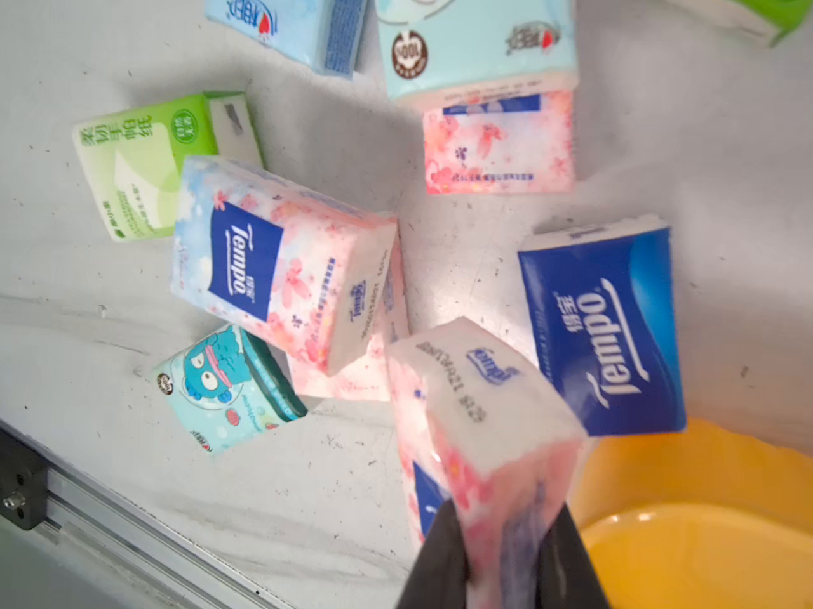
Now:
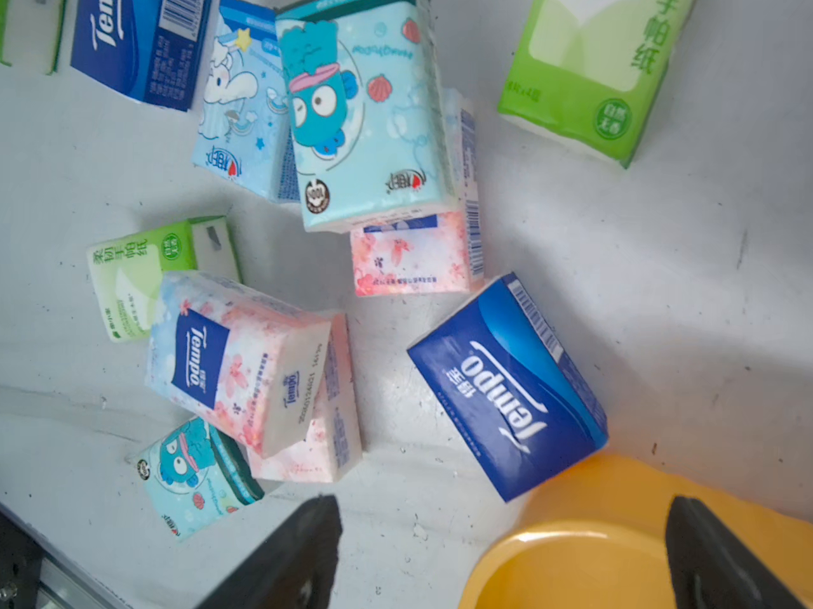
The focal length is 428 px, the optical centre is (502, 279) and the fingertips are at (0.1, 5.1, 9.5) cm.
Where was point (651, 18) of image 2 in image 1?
out of view
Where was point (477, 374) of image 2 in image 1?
[592, 314]
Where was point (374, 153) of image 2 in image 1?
out of view
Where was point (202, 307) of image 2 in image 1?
[244, 201]
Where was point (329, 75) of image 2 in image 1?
out of view
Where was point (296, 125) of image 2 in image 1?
out of view
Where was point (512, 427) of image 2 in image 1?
[602, 379]
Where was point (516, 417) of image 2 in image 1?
[611, 371]
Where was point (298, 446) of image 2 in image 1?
[356, 363]
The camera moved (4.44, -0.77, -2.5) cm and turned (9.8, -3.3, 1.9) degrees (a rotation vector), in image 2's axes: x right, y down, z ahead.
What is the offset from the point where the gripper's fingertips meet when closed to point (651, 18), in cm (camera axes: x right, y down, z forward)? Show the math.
Match in image 1: out of view, so can't triangulate
Estimated depth ≈ 13.7 cm
Right of the camera ≈ 4.8 cm
Down from the camera ≈ -7.8 cm
Offset = (right, down, depth) − fingertips = (4.8, -7.8, 13.7) − (0.1, 5.1, 9.5) = (4.7, -12.9, 4.2) cm
Between the fingers? no
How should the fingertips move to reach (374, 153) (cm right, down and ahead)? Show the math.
Match in image 1: out of view, so can't triangulate
Estimated depth ≈ 14.2 cm
Right of the camera ≈ -4.3 cm
Down from the camera ≈ -3.9 cm
Offset = (right, down, depth) − fingertips = (-4.3, -3.9, 14.2) − (0.1, 5.1, 9.5) = (-4.4, -9.0, 4.7) cm
Between the fingers? no
